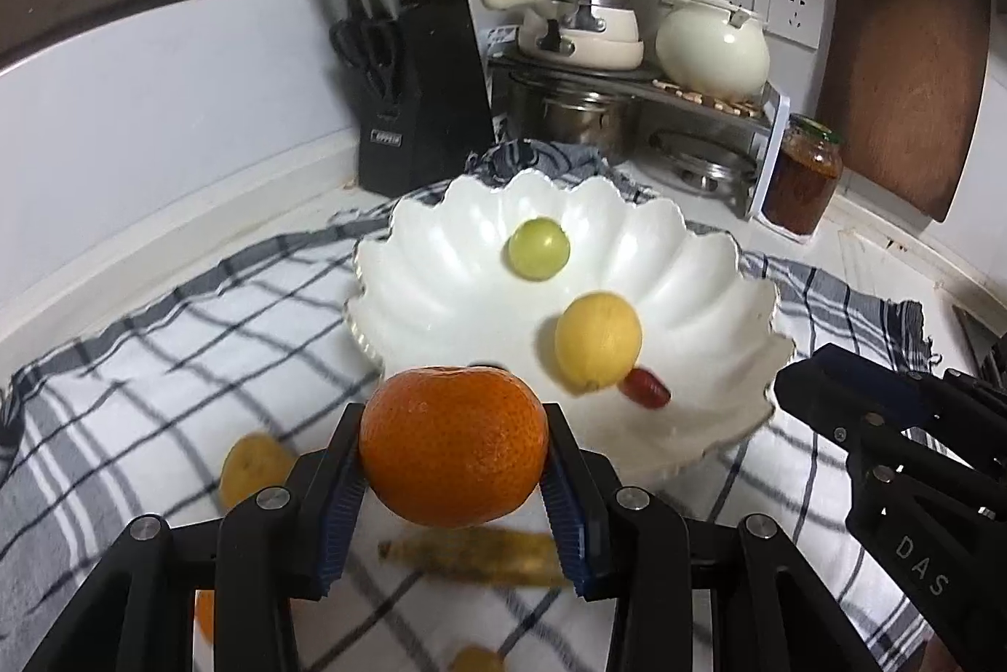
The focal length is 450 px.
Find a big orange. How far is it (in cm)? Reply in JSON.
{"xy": [454, 445], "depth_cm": 8.7}
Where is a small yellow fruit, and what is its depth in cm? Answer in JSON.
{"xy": [477, 669], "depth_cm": 14.0}
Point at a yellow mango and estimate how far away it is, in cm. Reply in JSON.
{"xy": [254, 465], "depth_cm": 20.1}
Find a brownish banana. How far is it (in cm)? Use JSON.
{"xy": [476, 556], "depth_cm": 17.7}
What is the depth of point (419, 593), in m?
0.18
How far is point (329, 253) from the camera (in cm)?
39.5
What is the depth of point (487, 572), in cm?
17.3
